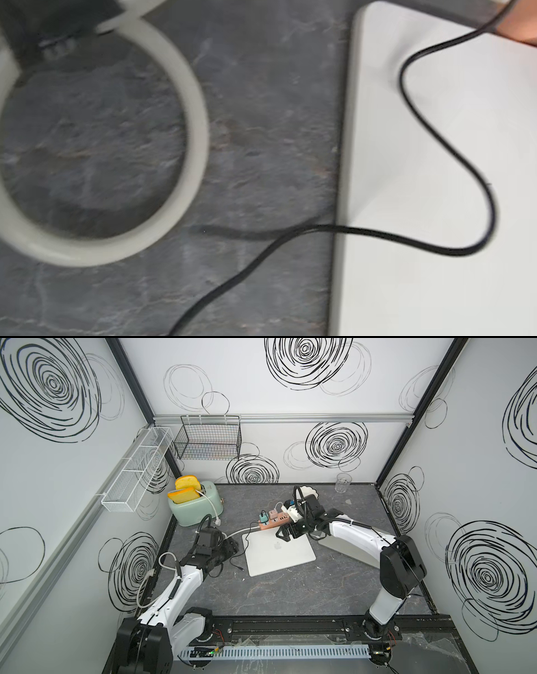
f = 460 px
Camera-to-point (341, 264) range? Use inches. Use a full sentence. From where the picture was taken, point (341, 264) is about 7.6 in away.
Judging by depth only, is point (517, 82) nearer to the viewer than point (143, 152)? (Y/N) N
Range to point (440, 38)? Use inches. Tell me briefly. The photo places point (440, 38) at a depth of 8.0 in.
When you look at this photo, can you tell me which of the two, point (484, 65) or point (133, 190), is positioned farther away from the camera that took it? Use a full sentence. Of point (484, 65) and point (133, 190), the one sitting further away is point (484, 65).
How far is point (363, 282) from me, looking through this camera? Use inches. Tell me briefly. The depth of point (363, 282) is 7.7 in.
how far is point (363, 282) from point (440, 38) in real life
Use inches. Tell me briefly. The distance from point (440, 38) to point (363, 282) is 4.3 in.
